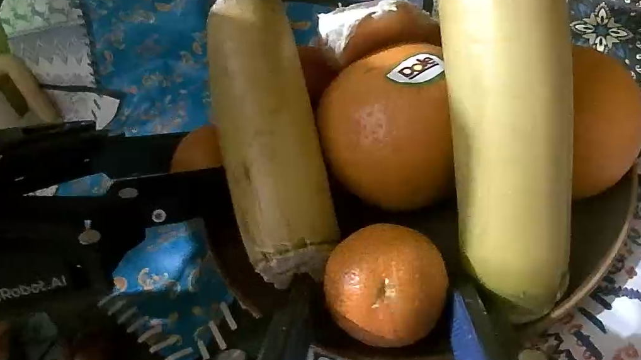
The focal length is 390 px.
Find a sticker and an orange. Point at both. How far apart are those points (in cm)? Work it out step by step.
Sticker: at (419, 68), depth ≈ 12.2 cm
Orange: at (383, 281), depth ≈ 9.8 cm
Offset in the image plane ≈ 6.4 cm
Depth offset = 12.2 − 9.8 = 2.4 cm
Total distance = √(offset in the image plane² + depth offset²) = √(6.4² + 2.4²) = 6.8 cm
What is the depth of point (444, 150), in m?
0.121
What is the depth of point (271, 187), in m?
0.117
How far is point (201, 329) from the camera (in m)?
0.148
